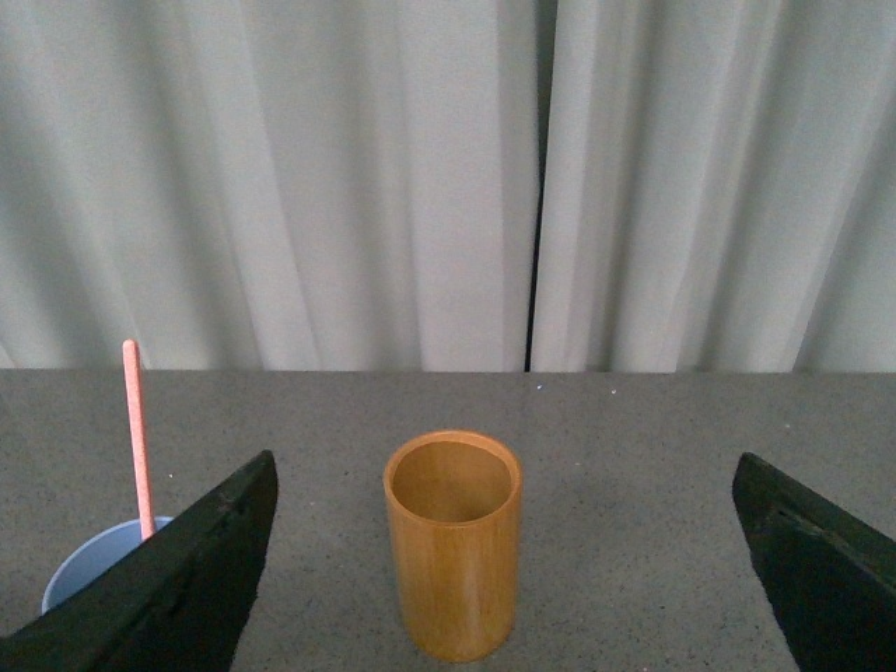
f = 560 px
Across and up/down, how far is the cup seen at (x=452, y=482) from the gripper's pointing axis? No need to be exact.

left: 1cm and down: 19cm

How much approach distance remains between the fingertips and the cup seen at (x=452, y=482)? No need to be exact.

20cm

